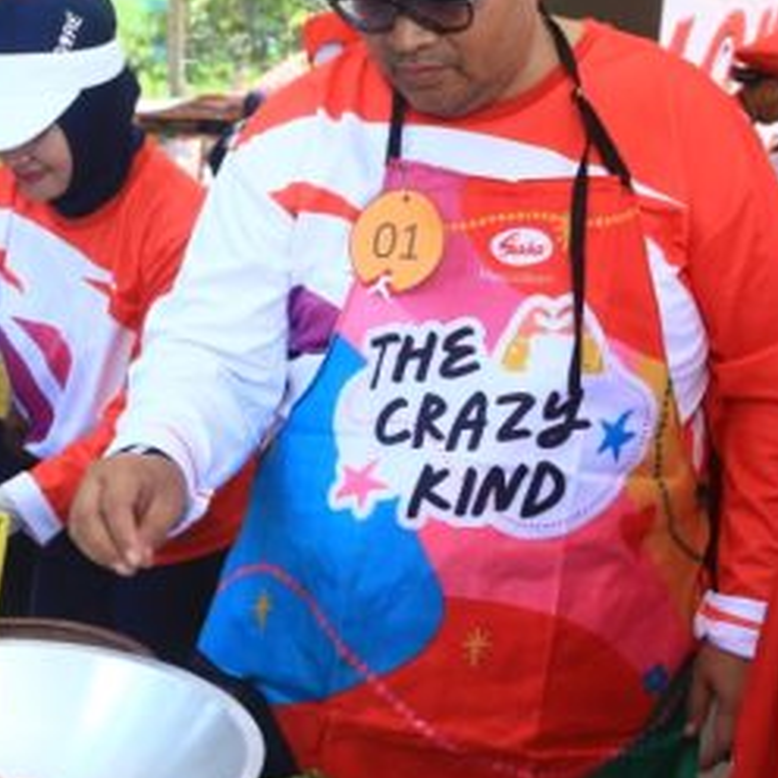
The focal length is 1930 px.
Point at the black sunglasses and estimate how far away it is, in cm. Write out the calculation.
Position in the image: (409, 7)
Edge pixels: (330, 7), (472, 10)
Span in the image = √((472 - 330)² + (10 - 7)²) = 142 px
Actual span ≈ 11.2 cm
Distance = focal length · actual span / span in the image = 1930 · 11.2 / 142 = 152.2 cm
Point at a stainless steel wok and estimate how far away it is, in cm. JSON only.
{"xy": [20, 732], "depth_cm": 123.1}
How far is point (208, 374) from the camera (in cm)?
164.6
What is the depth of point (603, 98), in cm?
162.4
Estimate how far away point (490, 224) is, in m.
1.60
